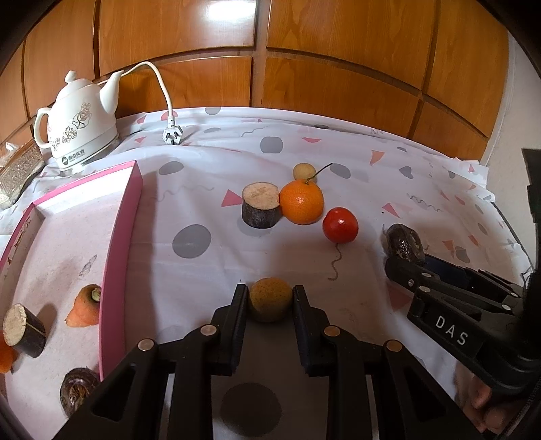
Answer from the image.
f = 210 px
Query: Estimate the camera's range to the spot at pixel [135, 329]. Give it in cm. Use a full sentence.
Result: From the viewpoint of this photo, the spot at pixel [135, 329] is 9.7cm away.
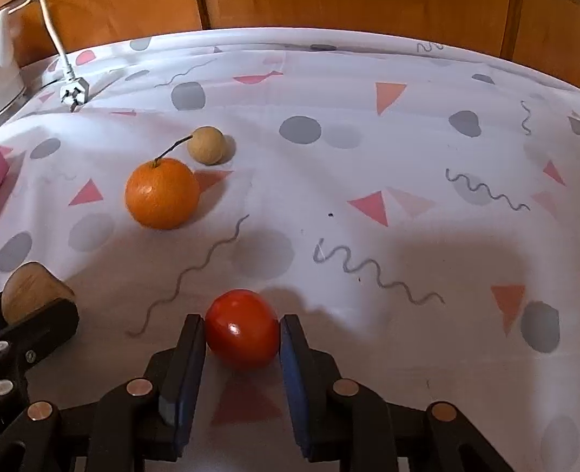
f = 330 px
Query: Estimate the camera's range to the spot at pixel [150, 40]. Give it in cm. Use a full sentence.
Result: From the viewpoint of this photo, the spot at pixel [150, 40] is 32.4cm away.
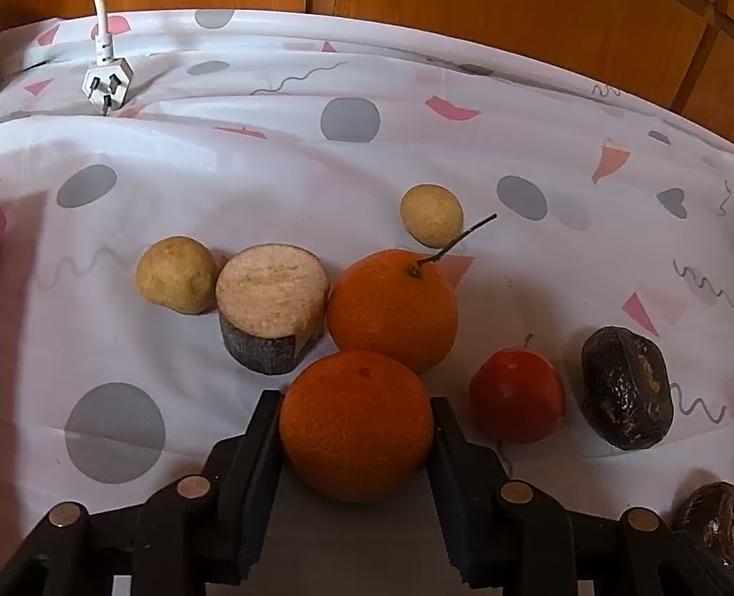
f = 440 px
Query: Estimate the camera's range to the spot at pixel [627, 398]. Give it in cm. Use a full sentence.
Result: From the viewpoint of this photo, the spot at pixel [627, 398] is 11.9cm away.
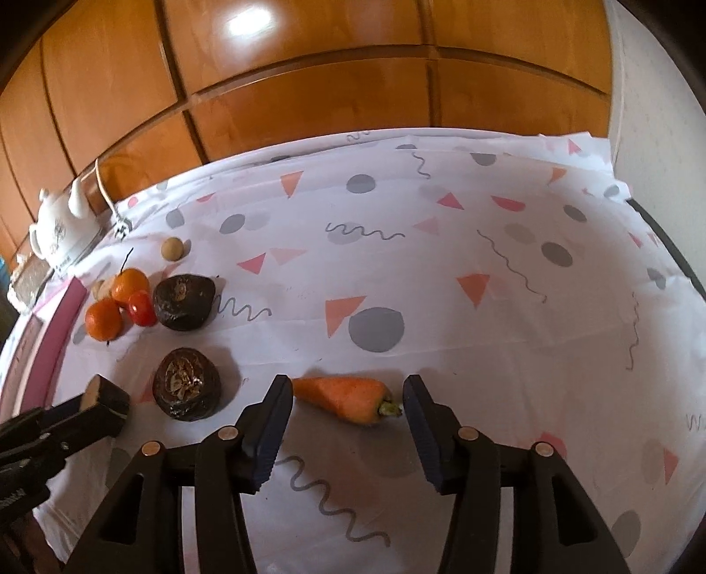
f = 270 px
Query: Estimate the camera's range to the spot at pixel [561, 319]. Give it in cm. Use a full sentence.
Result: From the viewpoint of this photo, the spot at pixel [561, 319] is 13.0cm away.
